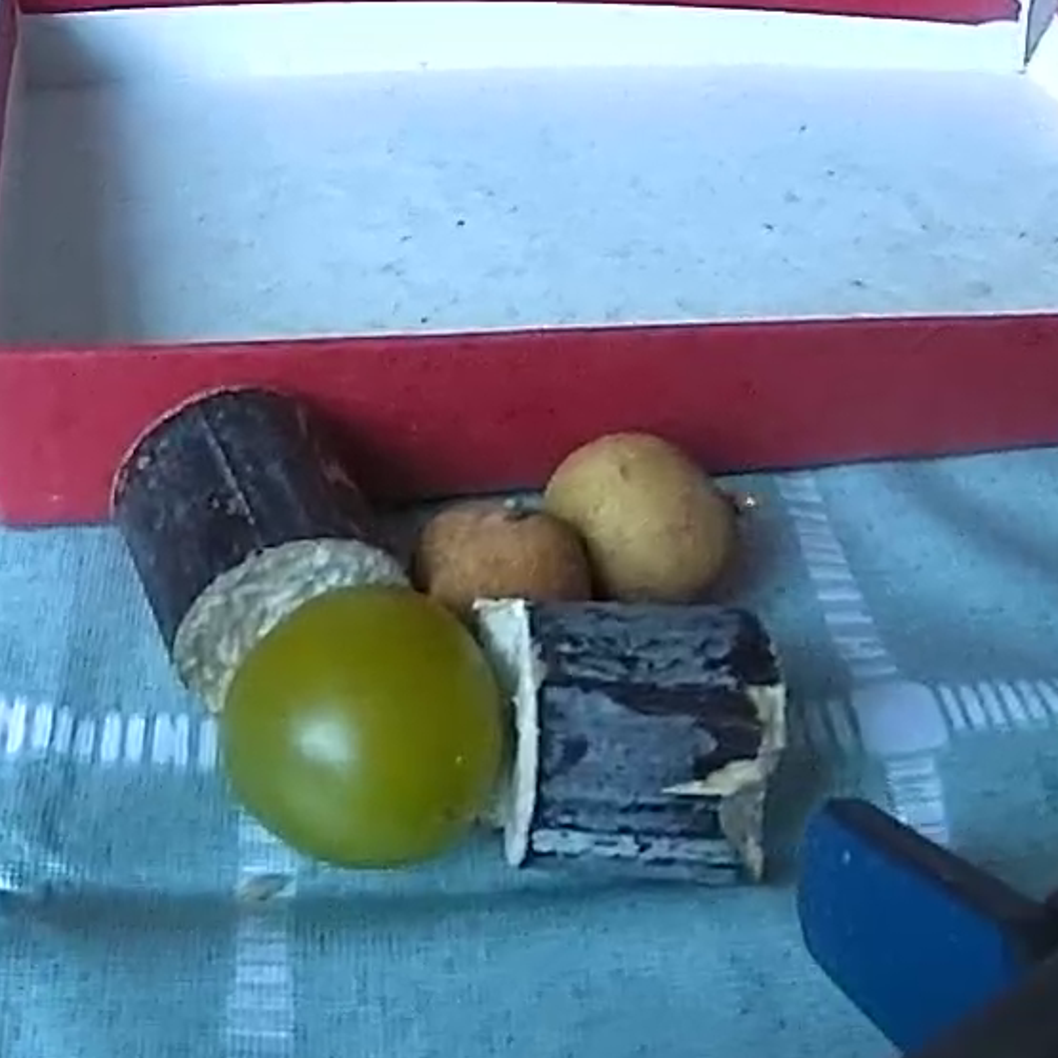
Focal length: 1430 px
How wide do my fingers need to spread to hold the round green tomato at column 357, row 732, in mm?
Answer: roughly 33 millimeters
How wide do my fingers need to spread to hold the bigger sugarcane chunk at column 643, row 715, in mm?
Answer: roughly 31 millimeters
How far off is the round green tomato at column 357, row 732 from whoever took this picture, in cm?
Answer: roughly 15.7 centimeters
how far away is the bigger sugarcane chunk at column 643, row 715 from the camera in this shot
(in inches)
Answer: roughly 6.1 inches
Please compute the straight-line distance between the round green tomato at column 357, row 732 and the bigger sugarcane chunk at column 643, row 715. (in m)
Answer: roughly 0.032 meters
